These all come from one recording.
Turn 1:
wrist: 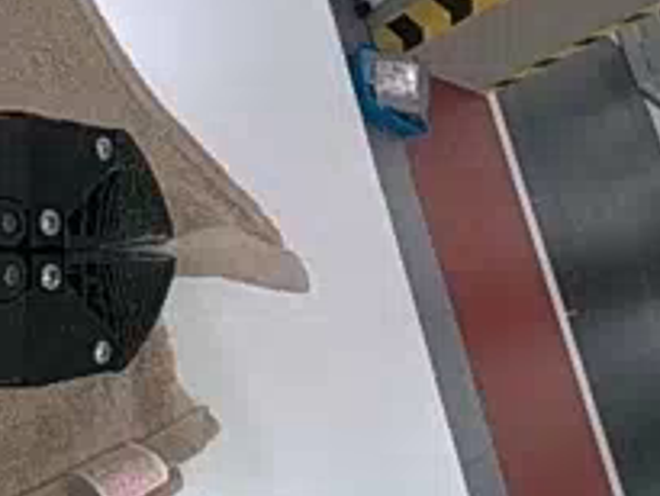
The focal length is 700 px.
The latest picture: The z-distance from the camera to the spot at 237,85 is 0.42 metres.
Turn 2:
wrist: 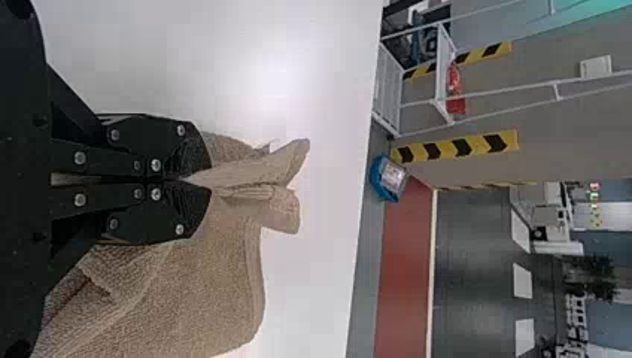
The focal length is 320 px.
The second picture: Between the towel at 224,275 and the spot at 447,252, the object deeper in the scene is the spot at 447,252.
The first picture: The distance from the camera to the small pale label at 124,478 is 0.29 metres.
